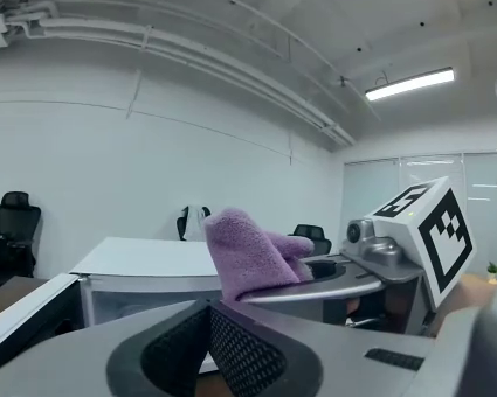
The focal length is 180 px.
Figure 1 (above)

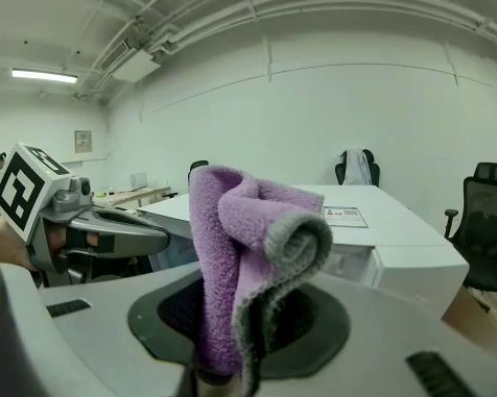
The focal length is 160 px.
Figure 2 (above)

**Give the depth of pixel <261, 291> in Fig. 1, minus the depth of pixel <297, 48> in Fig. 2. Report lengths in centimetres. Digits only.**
-129.6

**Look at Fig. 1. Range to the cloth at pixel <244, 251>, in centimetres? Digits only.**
12.3

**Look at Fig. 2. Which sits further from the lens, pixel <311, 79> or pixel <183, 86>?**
pixel <183, 86>

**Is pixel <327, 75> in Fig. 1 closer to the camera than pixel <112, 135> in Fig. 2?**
Yes.

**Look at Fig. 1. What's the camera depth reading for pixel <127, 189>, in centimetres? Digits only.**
158.8

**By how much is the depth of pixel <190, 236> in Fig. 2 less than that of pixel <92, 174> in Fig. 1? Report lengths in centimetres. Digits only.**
115.4

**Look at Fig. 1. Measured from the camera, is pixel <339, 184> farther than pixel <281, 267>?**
Yes.

